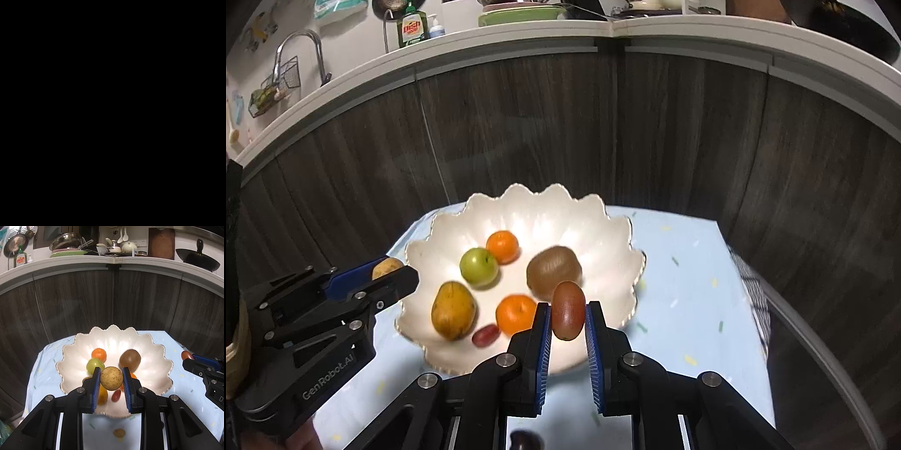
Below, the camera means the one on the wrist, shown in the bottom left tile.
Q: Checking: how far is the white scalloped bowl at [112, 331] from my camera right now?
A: 14.0 in
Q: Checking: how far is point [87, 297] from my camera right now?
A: 20.0 in
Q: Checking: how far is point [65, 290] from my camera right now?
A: 15.7 in
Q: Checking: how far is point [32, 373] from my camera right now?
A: 9.8 in
